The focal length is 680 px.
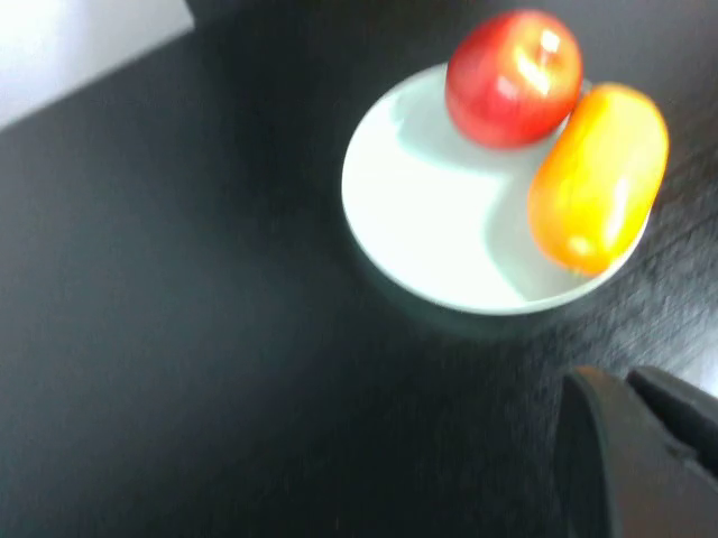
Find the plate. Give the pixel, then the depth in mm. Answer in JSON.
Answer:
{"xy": [439, 235], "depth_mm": 419}

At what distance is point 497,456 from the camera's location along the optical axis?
36.0 centimetres

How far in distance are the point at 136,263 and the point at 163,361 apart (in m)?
0.077

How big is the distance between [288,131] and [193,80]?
10.2cm

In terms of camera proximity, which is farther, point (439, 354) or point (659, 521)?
point (439, 354)

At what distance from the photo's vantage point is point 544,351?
0.378m

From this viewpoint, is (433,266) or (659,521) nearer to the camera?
(659,521)

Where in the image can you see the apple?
(513, 80)

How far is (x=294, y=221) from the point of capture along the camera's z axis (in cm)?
45.2

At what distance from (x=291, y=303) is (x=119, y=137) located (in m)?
0.209

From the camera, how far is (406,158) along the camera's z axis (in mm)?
447

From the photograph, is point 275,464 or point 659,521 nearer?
point 659,521

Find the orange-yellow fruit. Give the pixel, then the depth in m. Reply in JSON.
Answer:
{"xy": [599, 175], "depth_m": 0.365}

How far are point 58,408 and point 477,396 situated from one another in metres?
0.261

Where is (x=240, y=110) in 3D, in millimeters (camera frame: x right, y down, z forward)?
(-85, -125, 505)

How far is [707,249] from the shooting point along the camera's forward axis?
1.256ft

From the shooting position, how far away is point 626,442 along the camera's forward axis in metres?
0.084

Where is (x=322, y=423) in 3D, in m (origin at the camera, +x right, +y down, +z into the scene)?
(-0.018, 0.083, 0.389)

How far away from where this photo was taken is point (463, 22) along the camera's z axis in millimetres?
500

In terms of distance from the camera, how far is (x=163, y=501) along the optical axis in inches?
15.38
